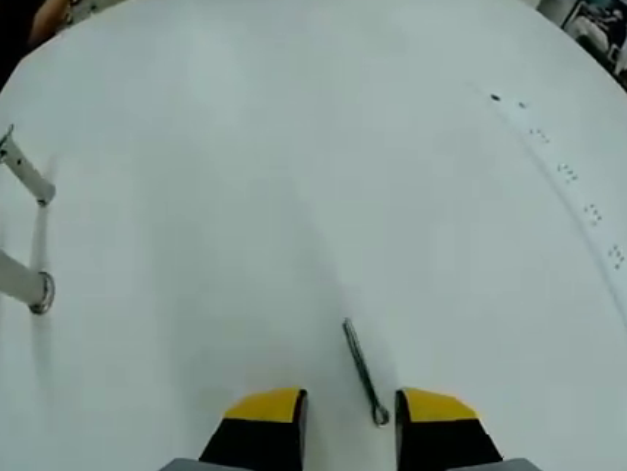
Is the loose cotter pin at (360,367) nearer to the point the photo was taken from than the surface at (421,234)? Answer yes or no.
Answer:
Yes.
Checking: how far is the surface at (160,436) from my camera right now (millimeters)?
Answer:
109 mm.
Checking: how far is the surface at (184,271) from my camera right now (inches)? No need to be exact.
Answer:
6 in.
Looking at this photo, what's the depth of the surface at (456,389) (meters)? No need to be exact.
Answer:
0.13 m.
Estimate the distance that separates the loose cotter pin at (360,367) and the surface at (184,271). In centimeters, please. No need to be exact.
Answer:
10 cm.
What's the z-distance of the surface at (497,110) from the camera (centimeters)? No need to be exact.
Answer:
22 cm.
